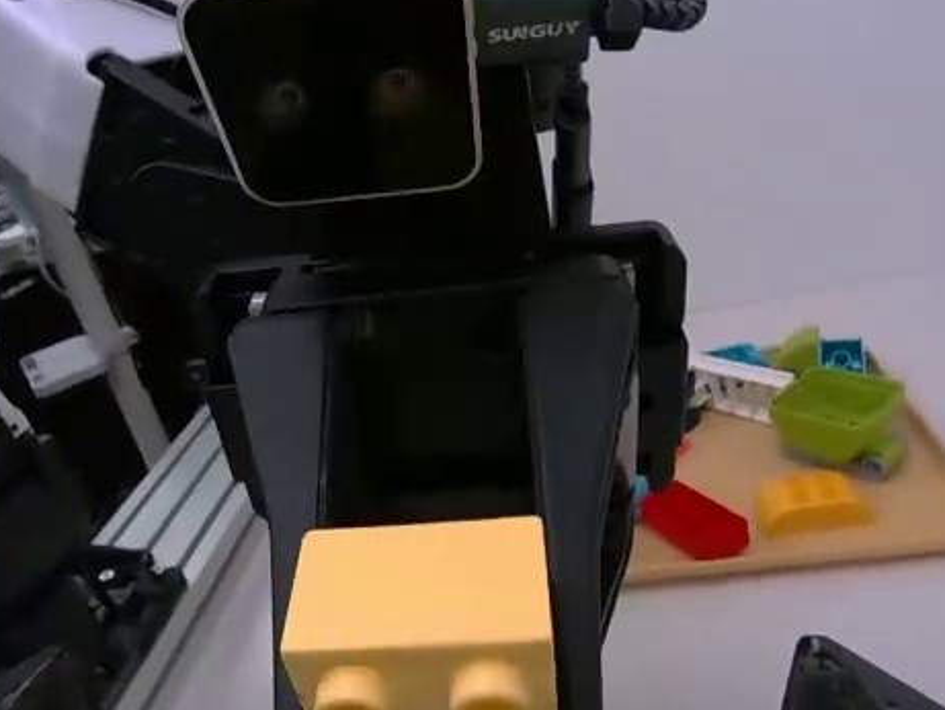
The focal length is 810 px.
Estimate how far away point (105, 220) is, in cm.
25.0
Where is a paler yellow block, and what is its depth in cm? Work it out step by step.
Pixel: (417, 637)
Edges: (289, 673), (553, 656)
Size in pixels = sqrt((553 - 289)^2 + (673 - 656)^2) = 265 px
True size: about 3.2 cm
Distance from the camera = focal length * true size / size in pixels = 810 * 3.2 / 265 = 9.8 cm
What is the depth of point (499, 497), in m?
0.174
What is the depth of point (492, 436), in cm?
17.0
